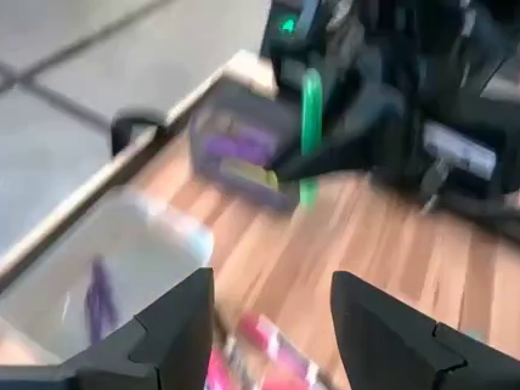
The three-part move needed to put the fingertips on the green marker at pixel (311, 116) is 29 mm to the right, 35 mm up and 144 mm forward.
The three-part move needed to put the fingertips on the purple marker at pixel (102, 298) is 176 mm to the left, 182 mm down and 300 mm forward.
